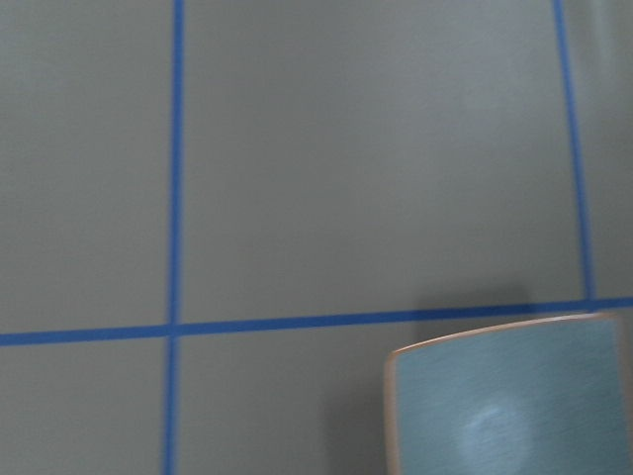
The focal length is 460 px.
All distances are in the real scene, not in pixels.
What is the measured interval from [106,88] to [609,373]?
515mm

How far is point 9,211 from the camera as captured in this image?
0.400 m

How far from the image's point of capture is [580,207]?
1.543 ft

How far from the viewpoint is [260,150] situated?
436 millimetres

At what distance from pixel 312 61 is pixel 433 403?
334 millimetres

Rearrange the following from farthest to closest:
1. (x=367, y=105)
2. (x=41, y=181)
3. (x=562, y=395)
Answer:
1. (x=367, y=105)
2. (x=41, y=181)
3. (x=562, y=395)

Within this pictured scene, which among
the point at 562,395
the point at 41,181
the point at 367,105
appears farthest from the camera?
the point at 367,105

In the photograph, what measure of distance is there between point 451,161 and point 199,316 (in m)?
0.285

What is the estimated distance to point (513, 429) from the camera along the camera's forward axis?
37.0cm

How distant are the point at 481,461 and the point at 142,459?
280 millimetres

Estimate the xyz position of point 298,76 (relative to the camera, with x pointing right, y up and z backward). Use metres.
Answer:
(-0.018, 0.160, -0.451)

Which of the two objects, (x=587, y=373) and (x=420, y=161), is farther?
(x=420, y=161)

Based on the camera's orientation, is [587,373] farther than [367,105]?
No

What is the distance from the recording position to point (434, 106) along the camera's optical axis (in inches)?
18.32

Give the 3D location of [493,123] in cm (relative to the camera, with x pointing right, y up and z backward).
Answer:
(18.1, 11.9, -47.1)

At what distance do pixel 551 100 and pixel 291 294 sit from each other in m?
0.340

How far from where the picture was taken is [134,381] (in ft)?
1.293

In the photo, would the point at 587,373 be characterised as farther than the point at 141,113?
No

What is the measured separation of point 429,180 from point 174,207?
0.245m

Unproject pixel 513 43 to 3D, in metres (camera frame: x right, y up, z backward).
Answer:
(0.210, 0.209, -0.487)

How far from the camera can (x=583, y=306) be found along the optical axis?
0.457 m

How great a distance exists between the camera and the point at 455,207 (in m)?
0.453

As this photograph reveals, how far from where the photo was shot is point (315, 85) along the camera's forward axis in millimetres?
452
